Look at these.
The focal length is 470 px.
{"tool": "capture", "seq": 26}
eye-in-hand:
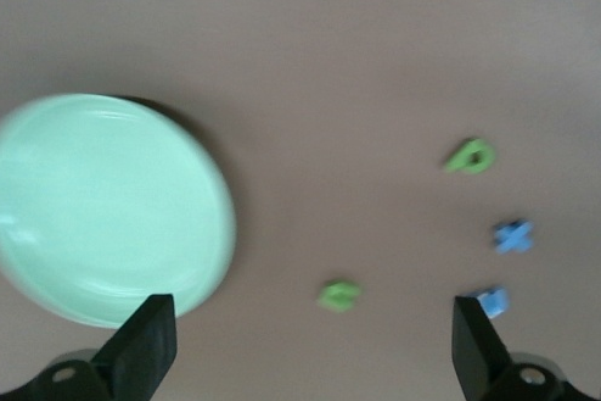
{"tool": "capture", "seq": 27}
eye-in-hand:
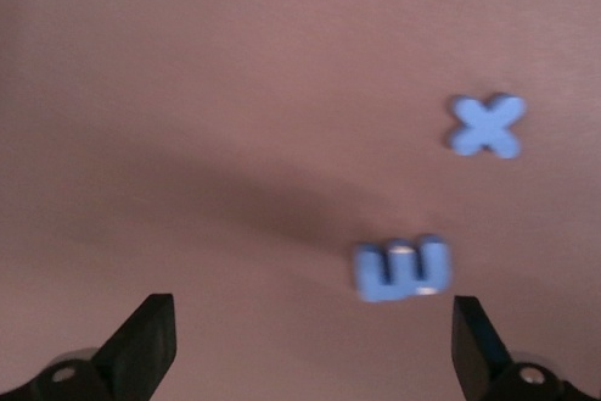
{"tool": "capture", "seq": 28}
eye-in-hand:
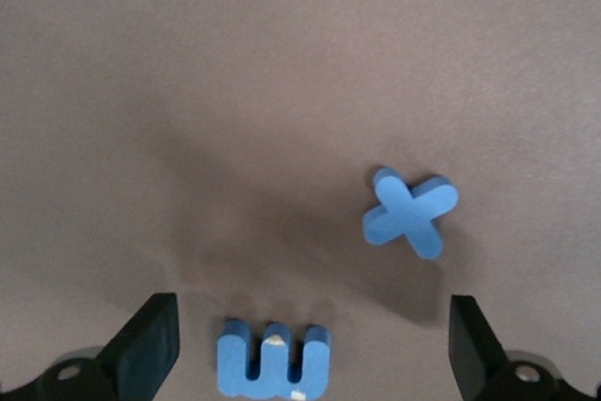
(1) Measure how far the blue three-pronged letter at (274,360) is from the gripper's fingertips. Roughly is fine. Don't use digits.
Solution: Nineteen millimetres
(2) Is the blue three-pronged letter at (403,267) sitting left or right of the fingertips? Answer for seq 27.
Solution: Right
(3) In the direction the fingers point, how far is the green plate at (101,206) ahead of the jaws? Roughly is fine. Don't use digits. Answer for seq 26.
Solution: Two hundred twenty-five millimetres
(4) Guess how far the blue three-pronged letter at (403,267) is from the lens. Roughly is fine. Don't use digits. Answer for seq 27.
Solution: One hundred ninety-three millimetres
